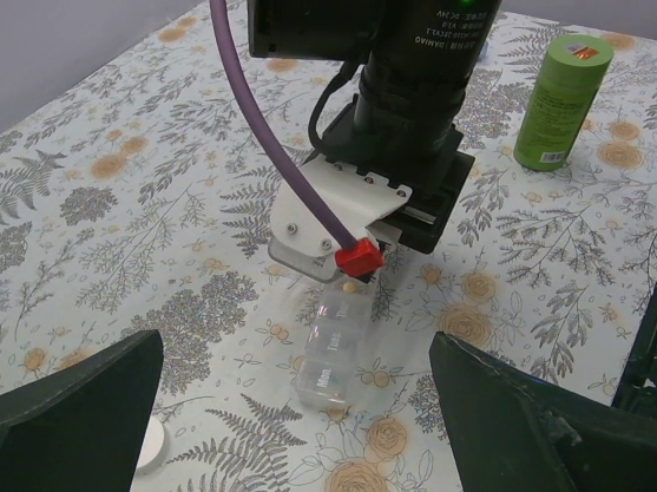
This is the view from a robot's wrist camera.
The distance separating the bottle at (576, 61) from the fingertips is 0.364 metres.
